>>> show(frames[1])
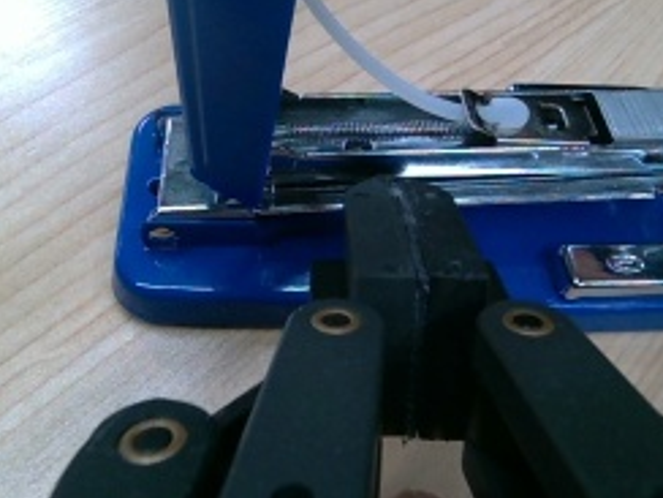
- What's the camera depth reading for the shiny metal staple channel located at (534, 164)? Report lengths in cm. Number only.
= 10.9
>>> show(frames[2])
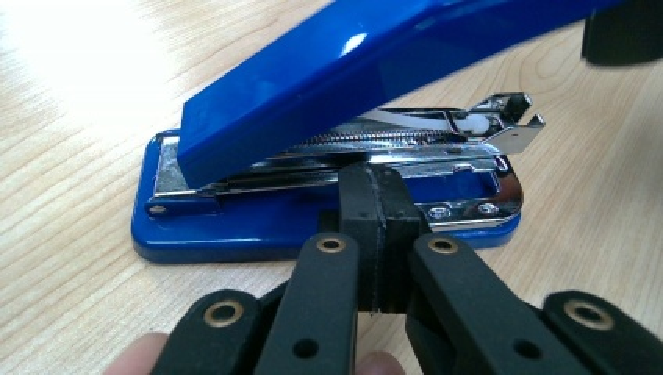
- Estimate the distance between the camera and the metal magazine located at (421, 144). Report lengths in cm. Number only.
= 11.1
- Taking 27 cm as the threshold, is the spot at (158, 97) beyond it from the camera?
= no
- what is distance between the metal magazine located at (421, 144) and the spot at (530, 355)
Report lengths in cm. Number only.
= 8.0
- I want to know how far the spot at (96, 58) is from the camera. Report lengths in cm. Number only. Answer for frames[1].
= 15.1
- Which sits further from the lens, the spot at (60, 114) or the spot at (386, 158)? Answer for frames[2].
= spot at (60, 114)
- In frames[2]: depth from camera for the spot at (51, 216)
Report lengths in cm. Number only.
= 11.2
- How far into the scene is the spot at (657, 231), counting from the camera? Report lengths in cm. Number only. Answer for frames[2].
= 13.8
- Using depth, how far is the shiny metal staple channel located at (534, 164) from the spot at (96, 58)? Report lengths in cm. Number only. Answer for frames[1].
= 11.2
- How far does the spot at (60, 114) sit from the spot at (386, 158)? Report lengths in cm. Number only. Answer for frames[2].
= 13.2
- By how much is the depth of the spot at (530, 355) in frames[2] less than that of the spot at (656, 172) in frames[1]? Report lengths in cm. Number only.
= 7.5
